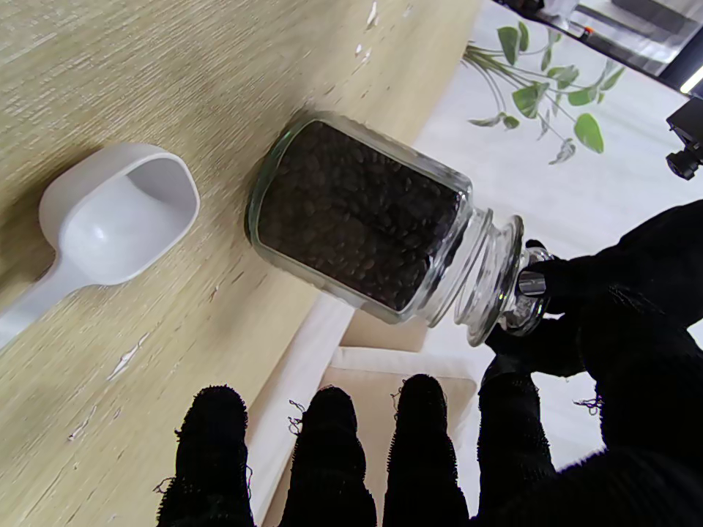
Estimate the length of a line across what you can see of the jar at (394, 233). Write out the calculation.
Actual size ≈ 19.4 cm
Endpoints: (261, 167), (543, 307)
Size in pixels = √((543 − 261)² + (307 − 167)²) = 315 px
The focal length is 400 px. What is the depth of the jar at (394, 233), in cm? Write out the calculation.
Distance = focal length × actual size ÷ size in pixels = 400 × 19.4 ÷ 315 = 24.6 cm
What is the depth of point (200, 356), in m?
0.290
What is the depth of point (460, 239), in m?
0.249
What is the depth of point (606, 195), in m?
0.862
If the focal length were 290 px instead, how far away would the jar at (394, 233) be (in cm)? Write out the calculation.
Distance = focal length × actual size ÷ size in pixels = 290 × 19.4 ÷ 315 = 17.9 cm
